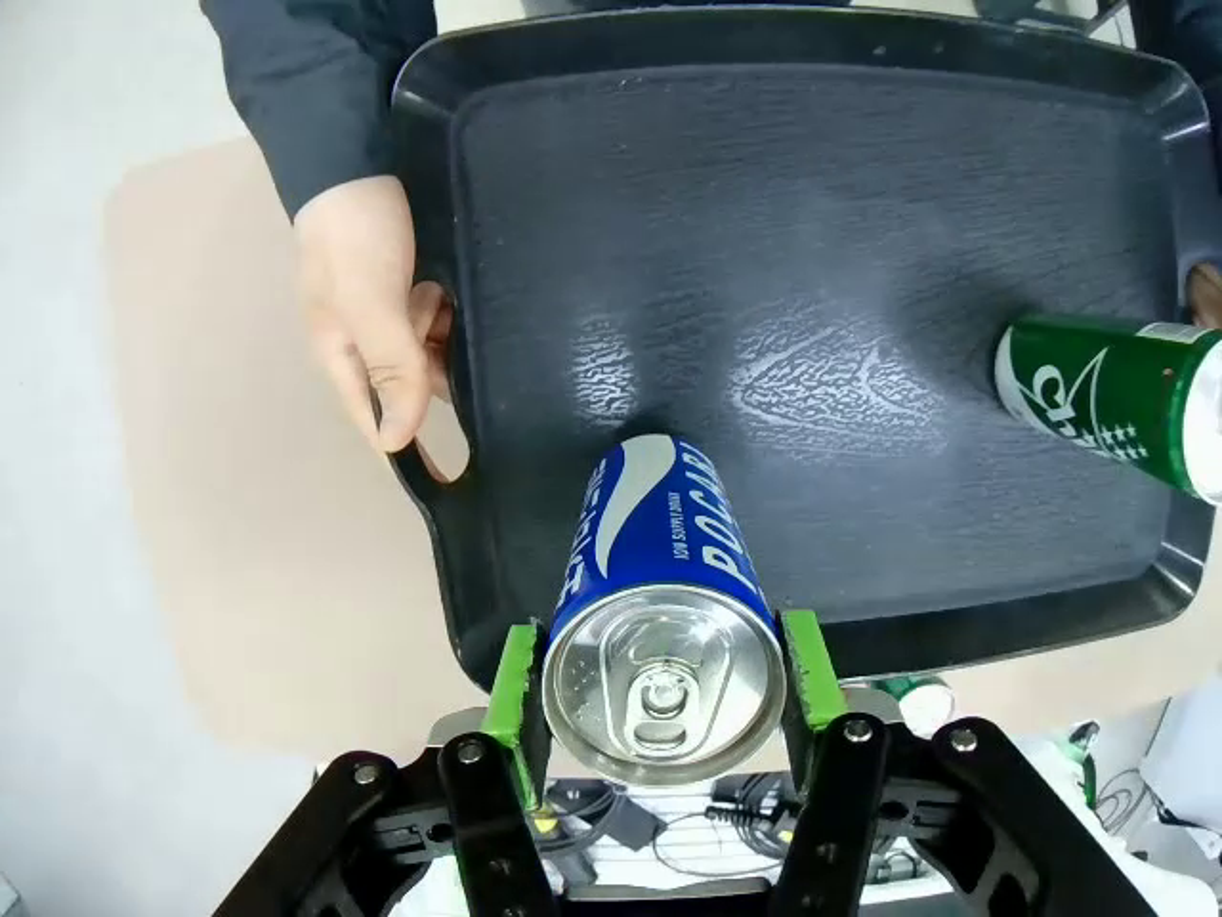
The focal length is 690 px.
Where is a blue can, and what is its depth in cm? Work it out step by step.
Location: (659, 575)
Endpoints: (556, 609), (770, 609)
Size in the image = 770 − 556 = 214 px
Real size ≈ 4.3 cm
Depth = focal length × real size / size in the image = 690 × 4.3 / 214 = 13.9 cm
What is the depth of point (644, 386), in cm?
28.4
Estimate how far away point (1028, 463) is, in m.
0.281
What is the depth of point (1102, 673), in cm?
57.4
